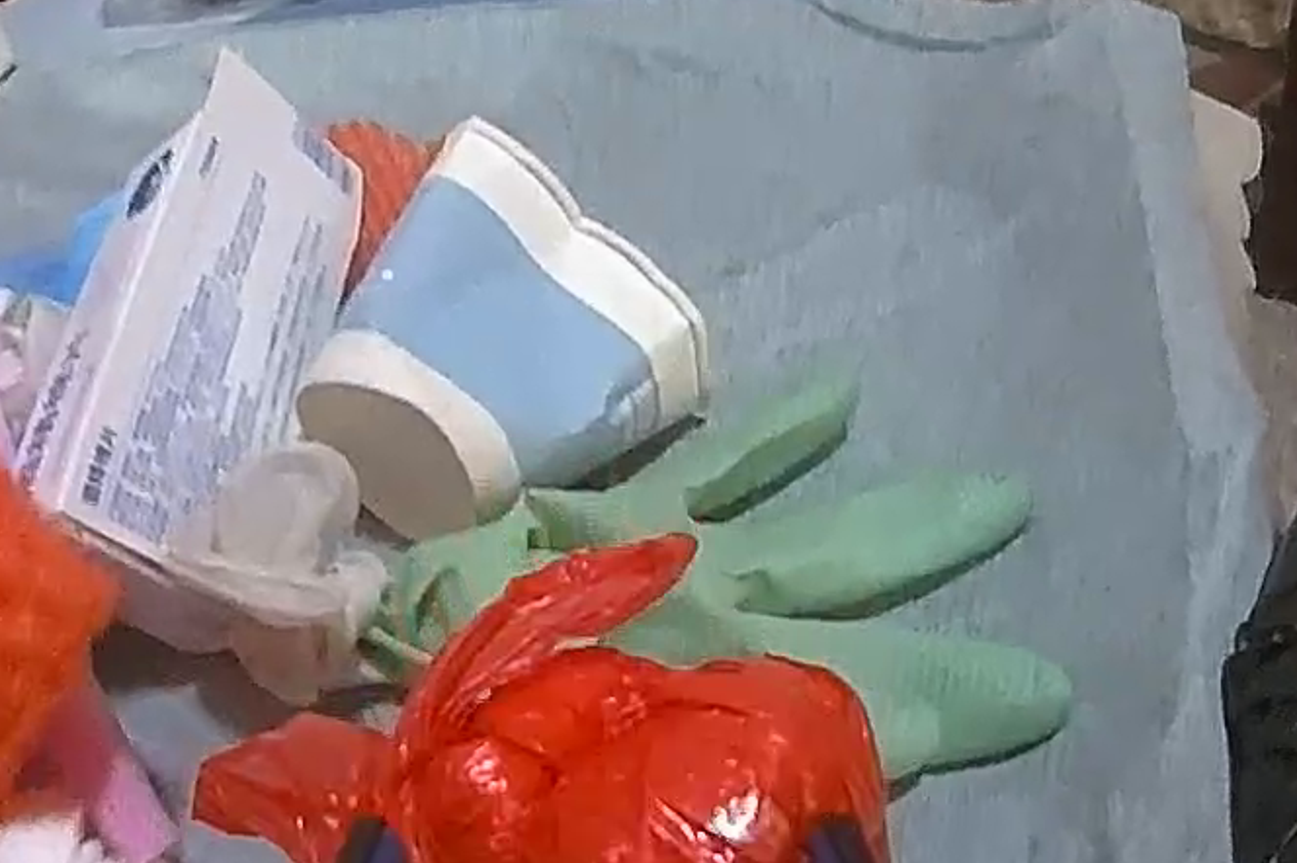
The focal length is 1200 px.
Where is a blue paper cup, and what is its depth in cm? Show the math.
Location: (508, 358)
Edge pixels: (372, 262), (606, 469)
Span in the image = sqrt((606 - 372)^2 + (469 - 262)^2) = 312 px
Actual span: about 6.6 cm
Depth = focal length * actual span / span in the image = 1200 * 6.6 / 312 = 25.4 cm
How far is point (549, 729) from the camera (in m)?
0.13
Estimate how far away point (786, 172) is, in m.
0.37
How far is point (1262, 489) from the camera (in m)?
0.22
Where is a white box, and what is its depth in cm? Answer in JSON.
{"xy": [192, 332], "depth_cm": 23.4}
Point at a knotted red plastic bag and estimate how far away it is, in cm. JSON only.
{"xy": [618, 826], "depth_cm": 12.0}
